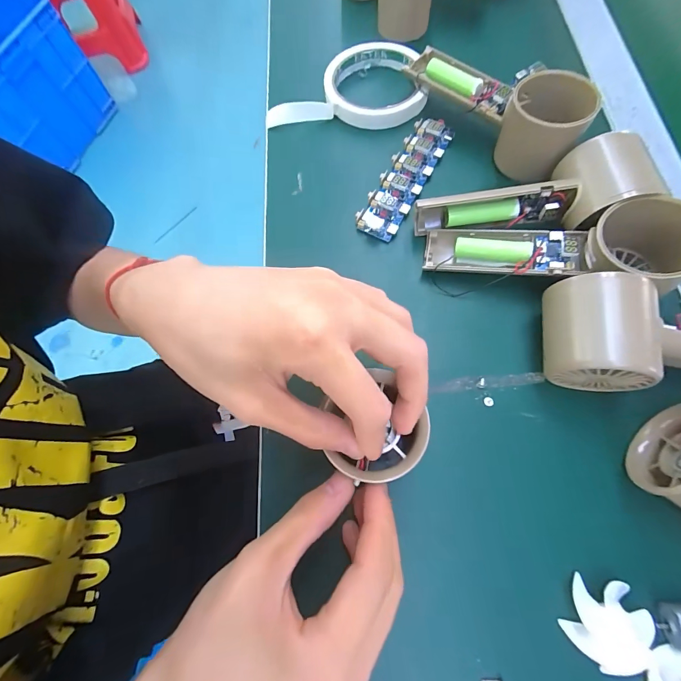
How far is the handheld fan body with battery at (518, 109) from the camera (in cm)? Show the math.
Endpoints: (425, 48), (554, 169)
Real size ≈ 14.2 cm
Size in pixels = √((554 − 425)² + (169 − 48)²) = 177 px
Focal length ≈ 350 px
Depth = focal length × real size / size in pixels = 350 × 14.2 / 177 = 28.1 cm
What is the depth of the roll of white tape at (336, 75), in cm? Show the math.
Endpoints: (268, 110), (420, 112)
Real size ≈ 13.8 cm
Size in pixels = √((420 − 268)² + (112 − 110)²) = 152 px
Depth = focal length × real size / size in pixels = 350 × 13.8 / 152 = 31.8 cm
